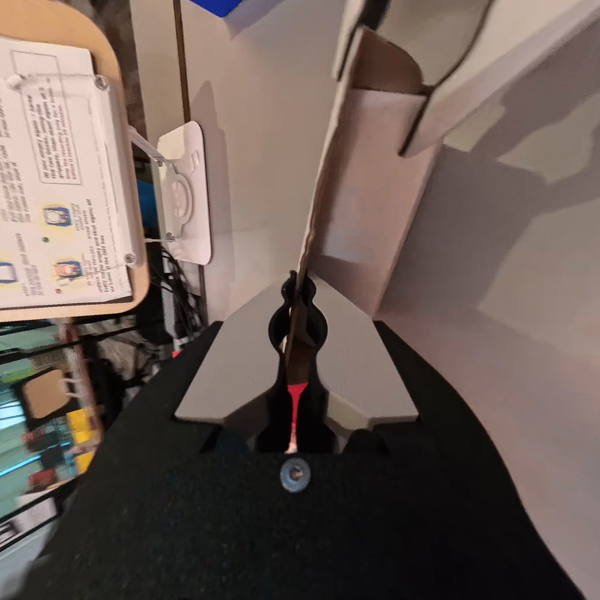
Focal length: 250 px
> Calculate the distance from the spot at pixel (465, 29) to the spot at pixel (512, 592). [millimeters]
279 mm.
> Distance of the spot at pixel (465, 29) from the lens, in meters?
0.174 m.
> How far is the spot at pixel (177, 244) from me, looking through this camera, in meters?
0.507 m.
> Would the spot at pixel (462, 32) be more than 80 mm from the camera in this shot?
Yes.
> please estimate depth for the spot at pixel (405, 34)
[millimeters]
197 mm.
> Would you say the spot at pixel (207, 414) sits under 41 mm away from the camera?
No.
